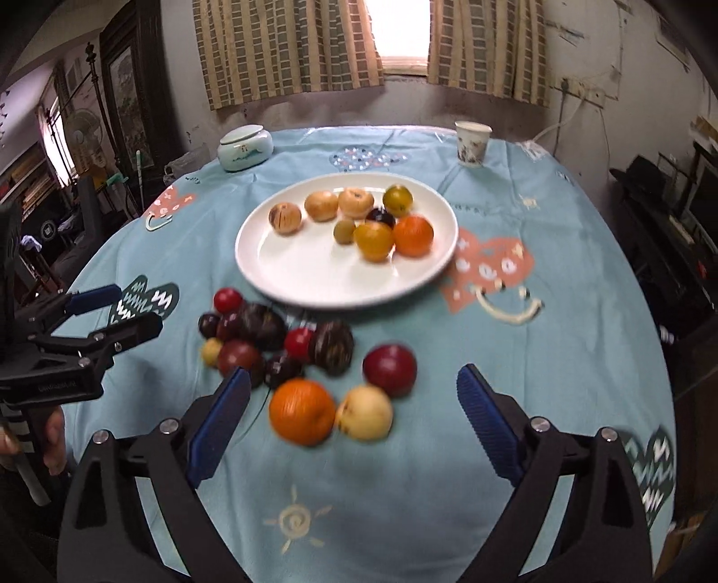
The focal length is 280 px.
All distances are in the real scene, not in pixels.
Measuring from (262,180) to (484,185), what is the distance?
40.6cm

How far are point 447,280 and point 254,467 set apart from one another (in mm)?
247

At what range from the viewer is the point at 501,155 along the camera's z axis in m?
0.490

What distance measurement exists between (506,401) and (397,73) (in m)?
1.204

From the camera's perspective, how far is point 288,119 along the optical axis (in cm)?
111.8

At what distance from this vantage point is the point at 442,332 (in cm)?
23.4

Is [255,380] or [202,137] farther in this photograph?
[202,137]

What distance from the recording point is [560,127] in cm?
73.2

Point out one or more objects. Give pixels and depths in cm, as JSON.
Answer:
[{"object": "desk", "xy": [561, 359], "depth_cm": 19.2}, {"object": "white plate", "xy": [287, 269], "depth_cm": 29.6}, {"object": "yellow apple", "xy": [366, 413], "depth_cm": 16.1}, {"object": "paper cup", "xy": [472, 144], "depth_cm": 42.7}, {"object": "lidded ceramic jar", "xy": [245, 148], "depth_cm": 51.1}]

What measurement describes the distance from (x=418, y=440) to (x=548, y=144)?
47.84 inches

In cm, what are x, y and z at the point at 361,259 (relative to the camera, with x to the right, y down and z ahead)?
(0.7, -3.6, 29.7)

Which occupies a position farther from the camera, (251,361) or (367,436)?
(251,361)

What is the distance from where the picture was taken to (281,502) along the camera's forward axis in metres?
0.146

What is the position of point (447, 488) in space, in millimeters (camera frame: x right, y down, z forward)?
(62, 132, 145)

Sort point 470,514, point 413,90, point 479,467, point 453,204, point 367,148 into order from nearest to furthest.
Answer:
1. point 470,514
2. point 479,467
3. point 453,204
4. point 367,148
5. point 413,90

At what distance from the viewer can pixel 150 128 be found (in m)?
1.050

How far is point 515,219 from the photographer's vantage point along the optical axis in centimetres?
32.6

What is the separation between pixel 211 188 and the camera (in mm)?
505
